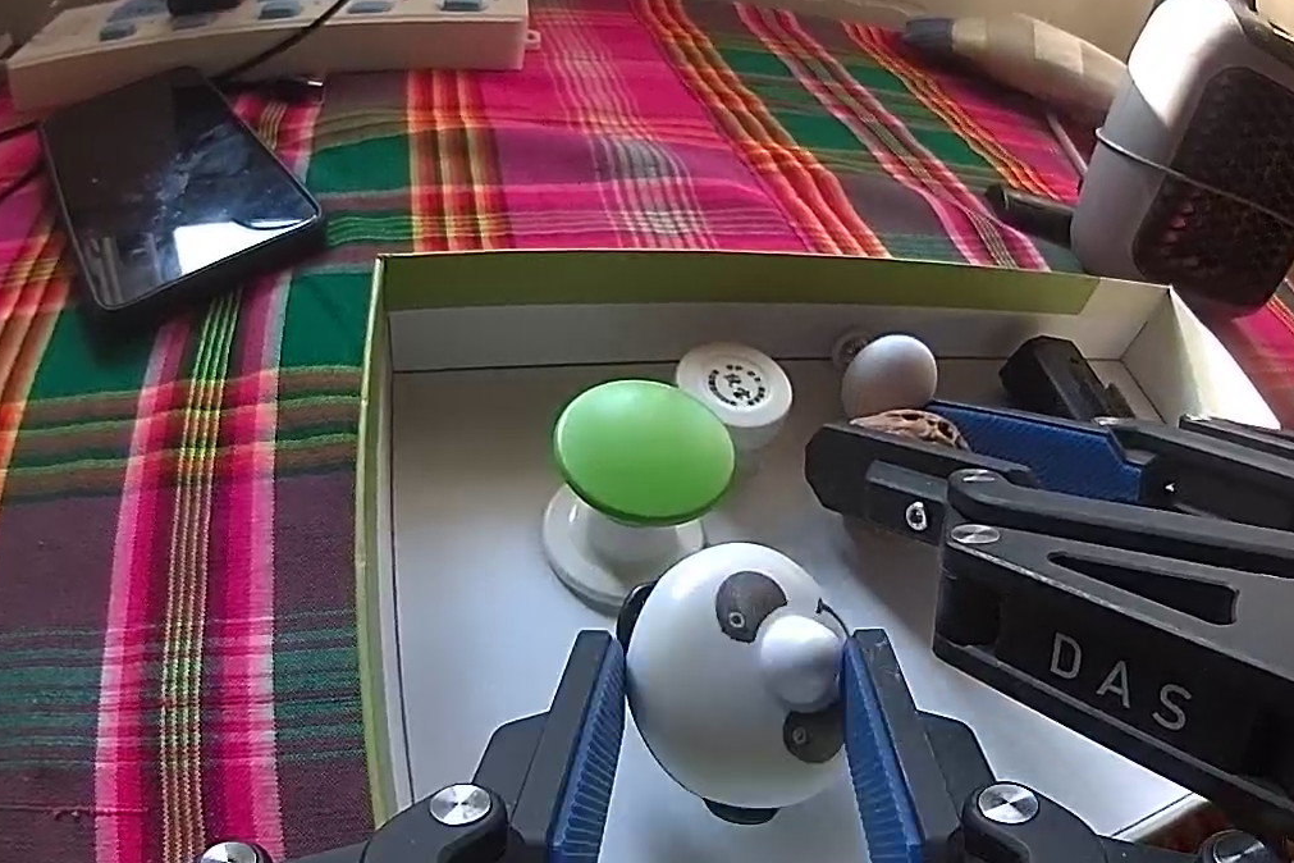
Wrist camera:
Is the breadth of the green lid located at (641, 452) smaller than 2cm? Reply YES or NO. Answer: NO.
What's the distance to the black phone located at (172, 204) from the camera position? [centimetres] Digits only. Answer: 18.7
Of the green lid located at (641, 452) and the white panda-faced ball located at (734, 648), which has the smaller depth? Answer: white panda-faced ball
